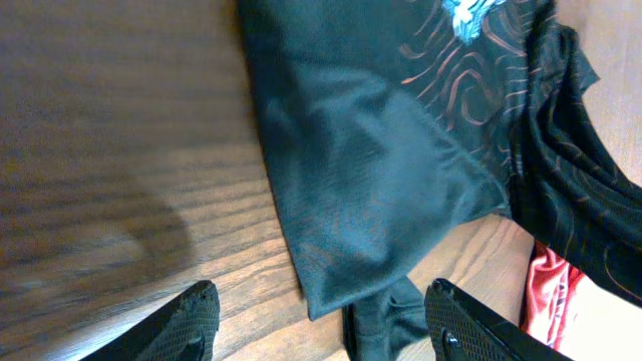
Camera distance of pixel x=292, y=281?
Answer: About 136 millimeters.
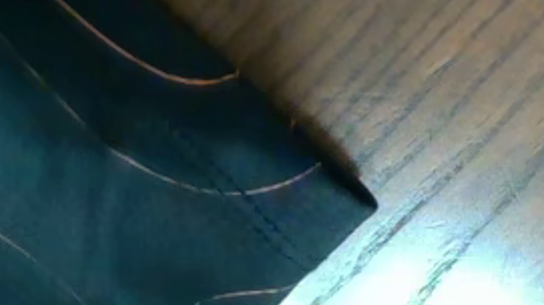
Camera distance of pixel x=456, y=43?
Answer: About 136 millimeters.
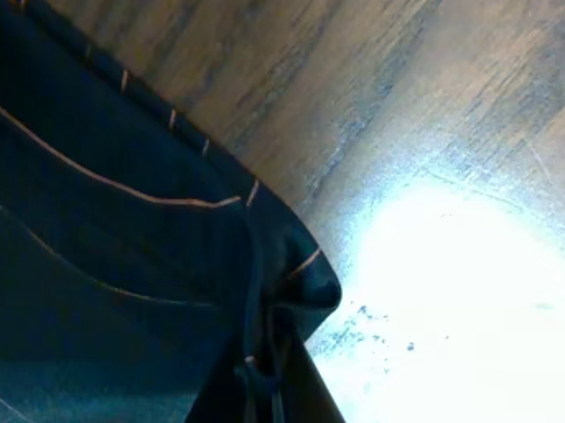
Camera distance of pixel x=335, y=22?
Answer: About 80 millimeters.
